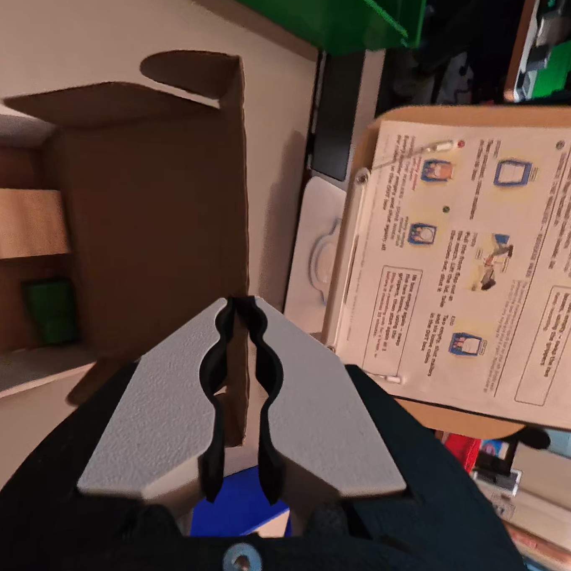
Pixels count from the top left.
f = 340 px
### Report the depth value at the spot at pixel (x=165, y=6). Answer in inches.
11.6 inches

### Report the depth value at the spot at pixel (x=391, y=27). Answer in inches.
15.5 inches

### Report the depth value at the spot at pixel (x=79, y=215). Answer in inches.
7.8 inches

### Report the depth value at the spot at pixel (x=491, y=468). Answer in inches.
92.2 inches

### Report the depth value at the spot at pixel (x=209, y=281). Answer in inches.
6.5 inches

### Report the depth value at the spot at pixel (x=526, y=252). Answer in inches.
15.1 inches

